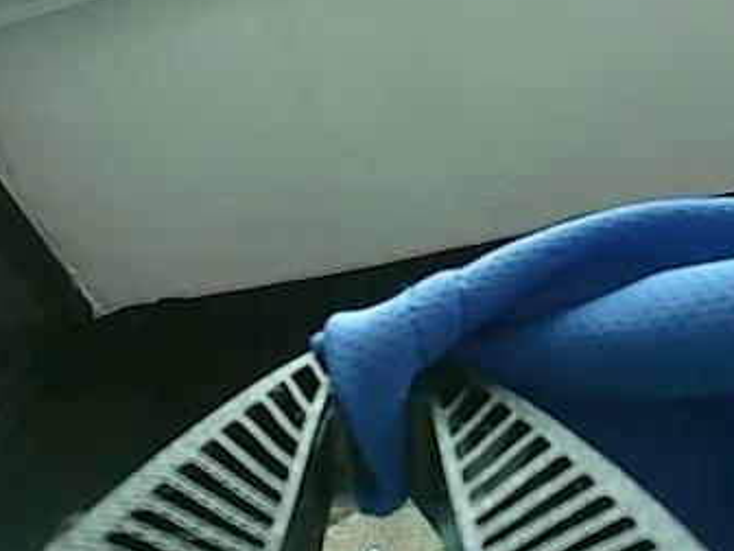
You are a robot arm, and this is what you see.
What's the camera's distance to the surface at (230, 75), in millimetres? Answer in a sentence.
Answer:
Seen from the camera, the surface at (230, 75) lies at a depth of 665mm.
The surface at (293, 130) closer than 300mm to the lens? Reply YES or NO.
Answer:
NO
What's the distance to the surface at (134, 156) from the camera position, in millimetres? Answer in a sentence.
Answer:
The depth of the surface at (134, 156) is 730mm.
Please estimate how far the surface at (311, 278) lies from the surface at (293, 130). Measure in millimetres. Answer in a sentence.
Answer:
The estimated distance from the surface at (293, 130) to the surface at (311, 278) is 136mm.
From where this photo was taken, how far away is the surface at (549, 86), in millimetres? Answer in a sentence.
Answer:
Looking through the camera, the surface at (549, 86) is about 624mm away.
